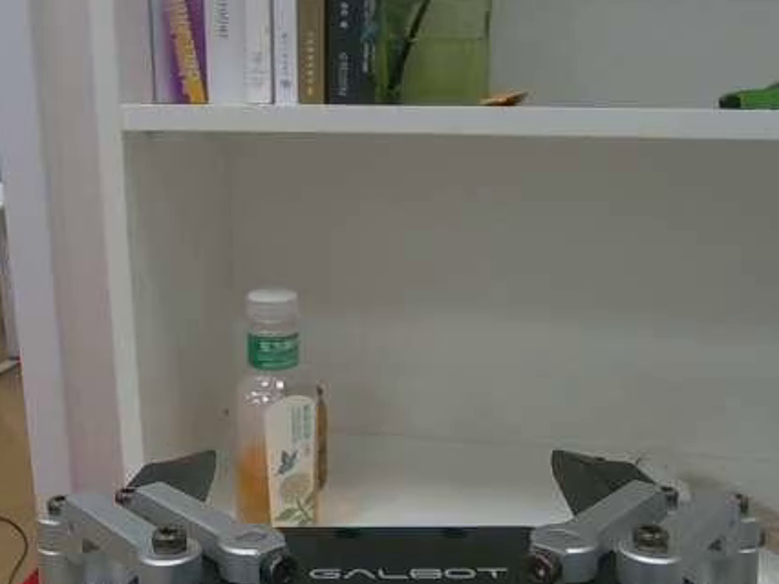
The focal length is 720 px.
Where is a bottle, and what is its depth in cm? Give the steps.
Pixel: (275, 407)
Edge pixels: (235, 408), (314, 406)
Apparent span = sqrt((314 - 235)^2 + (408 - 406)^2) = 79 px
Real span: about 6.2 cm
Depth = focal length * real span / apparent span = 720 * 6.2 / 79 = 56.5 cm
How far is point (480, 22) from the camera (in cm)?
55.2
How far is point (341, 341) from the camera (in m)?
0.771
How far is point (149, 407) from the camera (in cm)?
57.4
